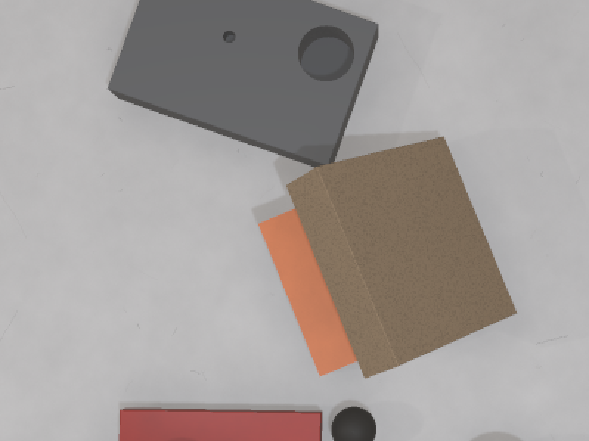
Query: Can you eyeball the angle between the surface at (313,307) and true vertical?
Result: Around 90 degrees
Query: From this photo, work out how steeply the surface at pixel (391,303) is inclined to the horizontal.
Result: Around 43 degrees
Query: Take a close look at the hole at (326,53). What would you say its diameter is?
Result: Around 0.044 m
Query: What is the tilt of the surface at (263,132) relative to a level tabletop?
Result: Around 1 degree
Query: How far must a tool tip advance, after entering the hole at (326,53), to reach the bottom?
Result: Around 0.034 m
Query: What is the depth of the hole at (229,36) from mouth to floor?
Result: Around 0.012 m
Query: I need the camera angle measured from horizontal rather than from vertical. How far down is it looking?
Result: Around 83 degrees
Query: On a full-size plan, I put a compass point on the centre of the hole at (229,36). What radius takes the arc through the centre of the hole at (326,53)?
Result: Around 0.076 m
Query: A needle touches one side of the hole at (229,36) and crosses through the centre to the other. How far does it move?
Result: Around 0.010 m
